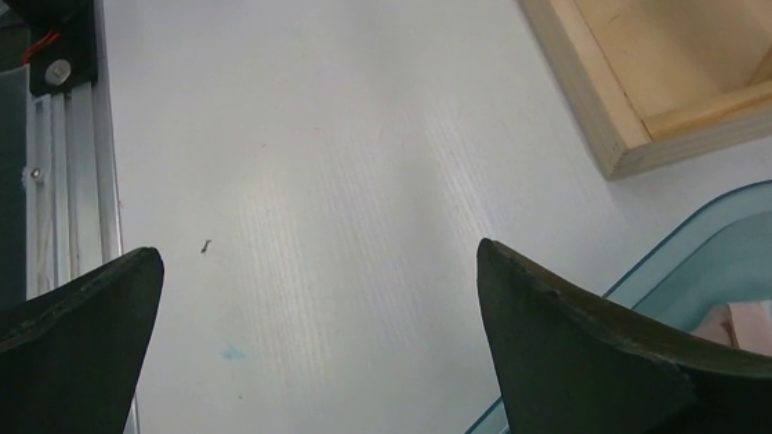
Prompt: lateral offset of the translucent blue basin located at (x=663, y=282) from the gripper fingers?
1. 0.180 m left
2. 0.180 m right
Response: 2.

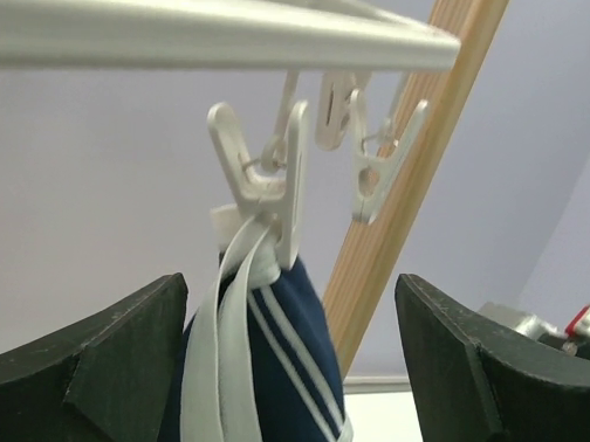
Prompt: lateral offset of the empty clip located at (x=381, y=168) from the gripper fingers?
1. 0.037 m left
2. 0.037 m right
Response: 2.

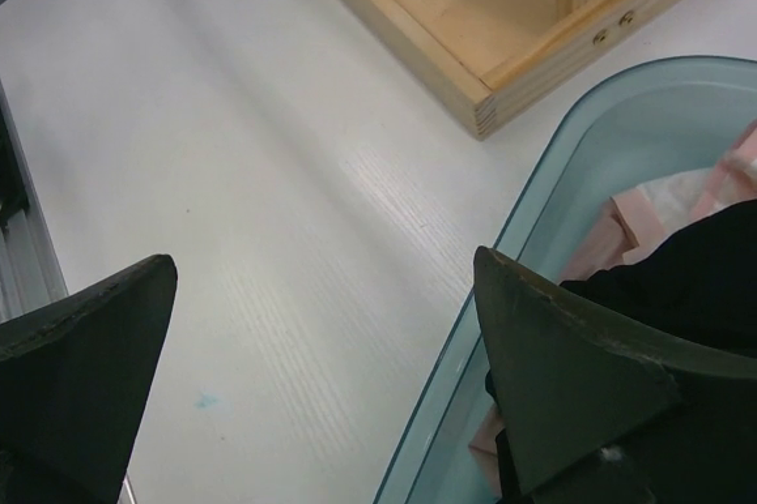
Prompt: lateral offset of the blue basin located at (x=574, y=140) from the gripper fingers?
1. 0.135 m left
2. 0.135 m right
Response: 2.

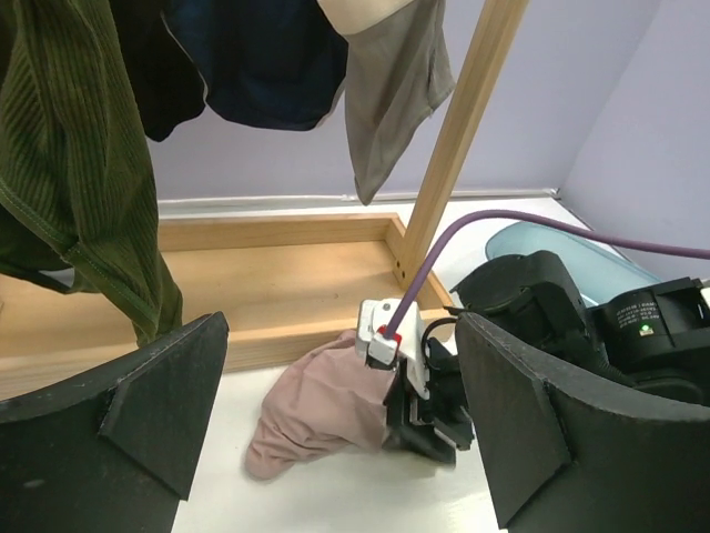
Prompt: lateral offset of the olive located at (x=78, y=167) from the gripper fingers?
1. 0.085 m right
2. 0.085 m left
Response: 2.

